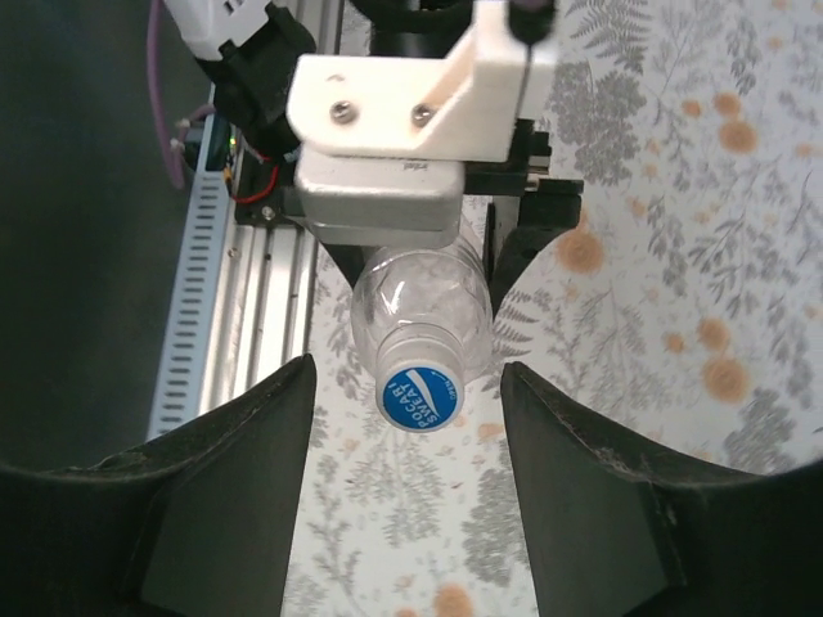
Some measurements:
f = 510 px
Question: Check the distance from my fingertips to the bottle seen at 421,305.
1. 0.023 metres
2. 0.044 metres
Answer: 2. 0.044 metres

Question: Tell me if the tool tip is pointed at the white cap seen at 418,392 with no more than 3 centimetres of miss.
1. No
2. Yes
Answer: 2. Yes

